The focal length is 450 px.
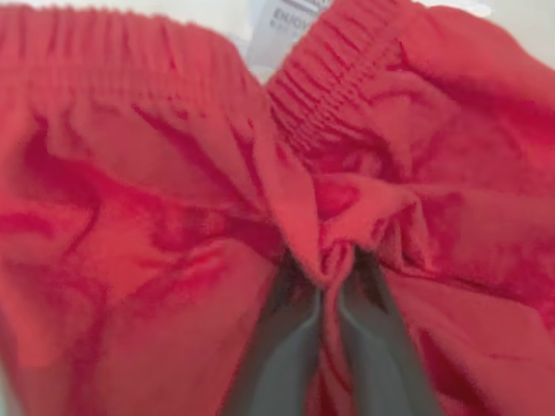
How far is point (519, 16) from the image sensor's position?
119 mm

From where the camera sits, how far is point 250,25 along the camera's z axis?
0.409 feet

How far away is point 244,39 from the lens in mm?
125

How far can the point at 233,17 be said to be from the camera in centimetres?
12.5

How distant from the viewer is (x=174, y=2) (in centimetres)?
12.5
